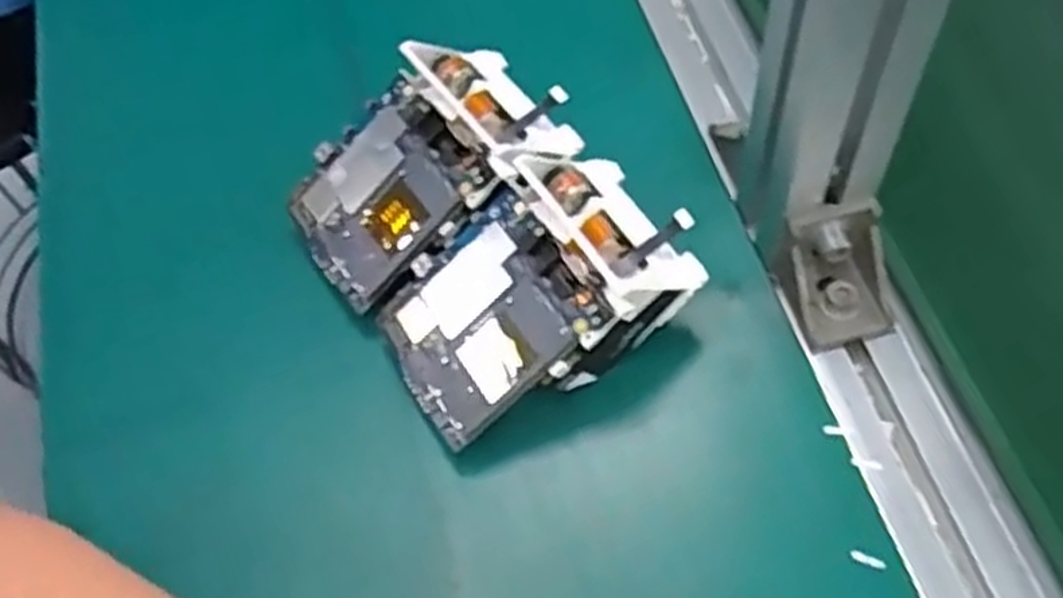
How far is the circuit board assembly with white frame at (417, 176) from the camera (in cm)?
41.5
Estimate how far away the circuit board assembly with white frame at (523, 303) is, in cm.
38.6
